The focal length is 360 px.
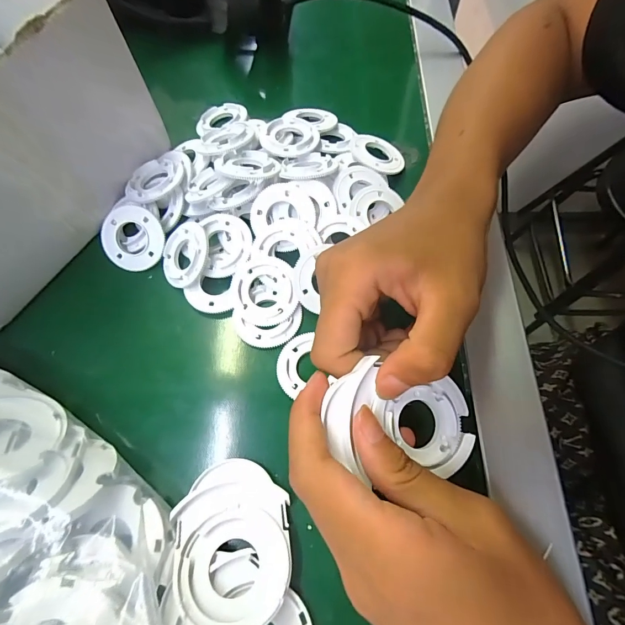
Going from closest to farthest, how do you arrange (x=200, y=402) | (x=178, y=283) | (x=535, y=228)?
1. (x=200, y=402)
2. (x=178, y=283)
3. (x=535, y=228)

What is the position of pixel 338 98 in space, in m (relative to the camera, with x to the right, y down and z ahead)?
(0.040, -0.326, 0.550)

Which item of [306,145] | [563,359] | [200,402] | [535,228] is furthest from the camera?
[535,228]

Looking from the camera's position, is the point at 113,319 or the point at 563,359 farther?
the point at 563,359

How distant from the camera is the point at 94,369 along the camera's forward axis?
0.739 ft

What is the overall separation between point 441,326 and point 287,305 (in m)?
0.108

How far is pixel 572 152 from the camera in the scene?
3.102 feet

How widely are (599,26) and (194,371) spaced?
34.4cm

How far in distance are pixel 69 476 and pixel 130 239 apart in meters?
0.152

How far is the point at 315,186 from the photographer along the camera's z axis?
0.798 ft

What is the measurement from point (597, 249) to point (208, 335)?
1549 millimetres

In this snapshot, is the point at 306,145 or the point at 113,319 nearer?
the point at 113,319

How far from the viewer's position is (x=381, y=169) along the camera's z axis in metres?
0.263

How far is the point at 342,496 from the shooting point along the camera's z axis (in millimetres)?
119

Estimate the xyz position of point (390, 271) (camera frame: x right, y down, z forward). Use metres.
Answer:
(0.033, -0.017, 0.154)

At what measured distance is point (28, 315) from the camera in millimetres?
236

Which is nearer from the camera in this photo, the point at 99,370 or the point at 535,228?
the point at 99,370

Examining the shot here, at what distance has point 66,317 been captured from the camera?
238 mm

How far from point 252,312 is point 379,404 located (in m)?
0.107

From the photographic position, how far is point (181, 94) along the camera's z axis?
0.411 metres

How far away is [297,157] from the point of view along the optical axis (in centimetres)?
26.1

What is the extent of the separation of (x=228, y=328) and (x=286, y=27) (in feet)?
1.050

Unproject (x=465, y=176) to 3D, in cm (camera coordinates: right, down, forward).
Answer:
(8.2, -7.3, 19.5)
